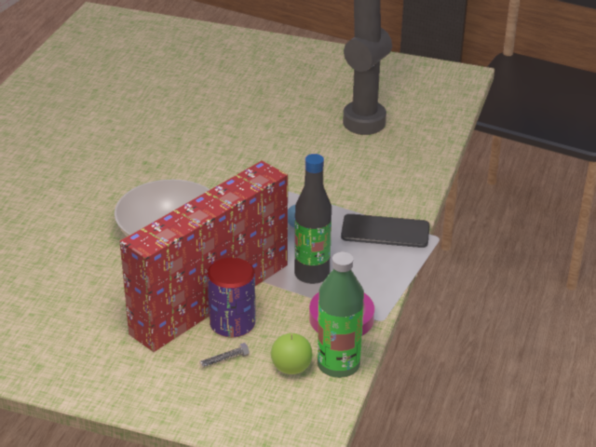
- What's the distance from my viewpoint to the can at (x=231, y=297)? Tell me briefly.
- Approximately 1.9 m.
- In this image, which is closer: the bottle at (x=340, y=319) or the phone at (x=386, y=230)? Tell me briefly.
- The nearer one is the bottle.
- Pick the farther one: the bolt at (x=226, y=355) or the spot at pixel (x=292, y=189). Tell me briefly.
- The farther one is the spot at pixel (x=292, y=189).
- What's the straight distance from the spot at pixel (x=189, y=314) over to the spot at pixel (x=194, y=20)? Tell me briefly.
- Roughly 1.1 m in a straight line.
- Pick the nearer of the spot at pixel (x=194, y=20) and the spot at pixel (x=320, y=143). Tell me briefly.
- It looks like the spot at pixel (x=320, y=143) is nearer.
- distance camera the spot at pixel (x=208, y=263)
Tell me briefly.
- Approximately 1.9 m.
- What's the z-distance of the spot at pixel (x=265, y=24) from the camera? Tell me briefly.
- 4.7 m, roughly.
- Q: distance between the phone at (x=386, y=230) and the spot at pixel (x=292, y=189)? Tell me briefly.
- That's roughly 0.2 m.
